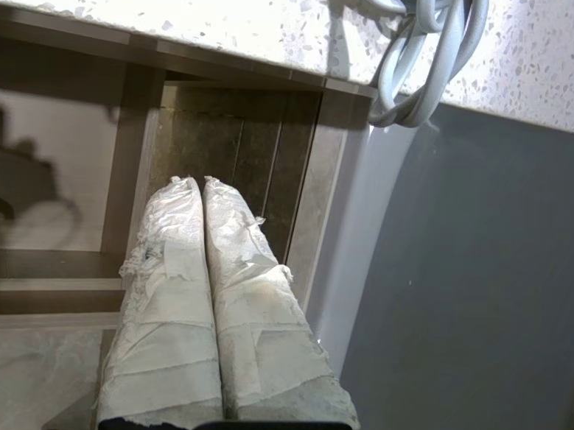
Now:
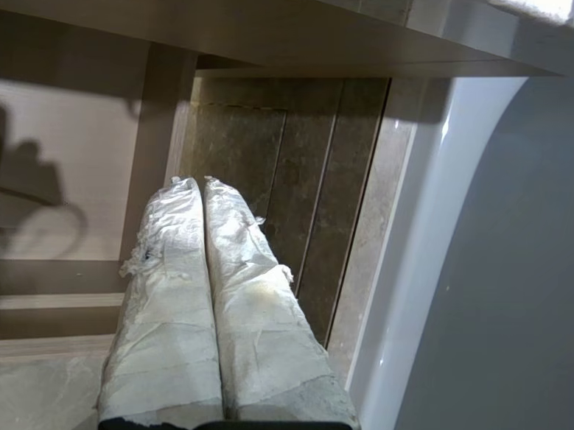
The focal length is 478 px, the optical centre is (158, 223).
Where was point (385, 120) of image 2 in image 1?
[319, 127]
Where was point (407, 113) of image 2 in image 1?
[339, 121]
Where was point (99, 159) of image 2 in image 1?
[82, 159]
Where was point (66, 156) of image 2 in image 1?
[58, 156]
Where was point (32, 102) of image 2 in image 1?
[22, 108]
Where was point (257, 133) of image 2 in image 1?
[221, 137]
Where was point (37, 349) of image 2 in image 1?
[23, 324]
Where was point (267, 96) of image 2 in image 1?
[230, 104]
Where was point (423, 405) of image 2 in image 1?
[358, 374]
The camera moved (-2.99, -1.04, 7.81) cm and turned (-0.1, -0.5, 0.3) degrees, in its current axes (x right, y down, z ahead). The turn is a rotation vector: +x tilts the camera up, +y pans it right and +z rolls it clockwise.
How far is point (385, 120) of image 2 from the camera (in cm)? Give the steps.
Same point in image 1: (319, 127)
Lens distortion: small
With the camera's turn undone = (319, 127) rotated by (0.1, 0.5, -0.3) degrees = (323, 125)
Parallax in x = 323 - 385 = -62 px
Pixels from centre = 323 - 158 = 165 px
Depth = (focal length · move right - pixels from centre · move ahead) / parallax = (478 · (-2.99) - 165 · 7.81) / (-62) = (-1429.22 - 1288.65) / (-62) = -2717.87 / (-62) = 43.8 cm
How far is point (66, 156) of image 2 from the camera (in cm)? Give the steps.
Same point in image 1: (58, 156)
Lens distortion: small
With the camera's turn undone = (58, 156) rotated by (0.1, 0.5, -0.3) degrees = (62, 156)
Parallax in x = 62 - 66 = -4 px, too small to triangulate
Estimated depth ≈ 63.1 cm
